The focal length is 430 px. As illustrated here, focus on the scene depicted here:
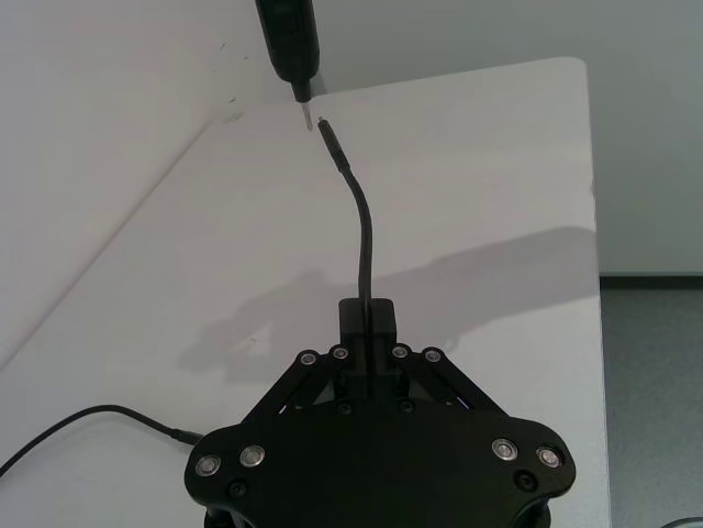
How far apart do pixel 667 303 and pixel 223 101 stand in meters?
1.20

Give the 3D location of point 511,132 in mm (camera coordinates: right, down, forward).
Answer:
(174, -144, 467)

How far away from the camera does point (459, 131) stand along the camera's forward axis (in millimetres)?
494

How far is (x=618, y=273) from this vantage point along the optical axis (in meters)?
1.15

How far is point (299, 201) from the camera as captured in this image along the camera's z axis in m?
0.49

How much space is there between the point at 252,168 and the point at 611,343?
3.262 feet

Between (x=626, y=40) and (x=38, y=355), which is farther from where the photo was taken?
(x=626, y=40)

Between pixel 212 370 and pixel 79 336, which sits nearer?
pixel 212 370

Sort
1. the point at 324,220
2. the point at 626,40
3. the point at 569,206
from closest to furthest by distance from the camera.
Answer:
the point at 569,206
the point at 324,220
the point at 626,40

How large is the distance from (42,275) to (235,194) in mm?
226

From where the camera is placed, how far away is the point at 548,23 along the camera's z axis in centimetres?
77.4

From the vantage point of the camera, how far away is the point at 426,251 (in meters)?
0.37

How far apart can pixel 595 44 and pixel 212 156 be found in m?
0.71

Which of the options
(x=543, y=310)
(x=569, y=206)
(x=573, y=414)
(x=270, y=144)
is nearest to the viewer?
(x=573, y=414)

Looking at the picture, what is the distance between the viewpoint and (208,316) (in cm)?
38.3

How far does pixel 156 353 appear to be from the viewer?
36.3 cm

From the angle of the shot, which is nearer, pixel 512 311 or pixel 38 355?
pixel 512 311

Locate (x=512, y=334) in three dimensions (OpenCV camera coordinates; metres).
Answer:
(0.110, 0.047, 0.294)

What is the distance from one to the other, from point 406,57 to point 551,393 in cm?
77.5

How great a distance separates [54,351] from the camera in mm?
390

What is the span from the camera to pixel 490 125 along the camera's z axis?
0.49 meters

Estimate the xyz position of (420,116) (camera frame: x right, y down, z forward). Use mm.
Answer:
(88, -189, 547)

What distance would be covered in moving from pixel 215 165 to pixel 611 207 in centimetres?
90.1
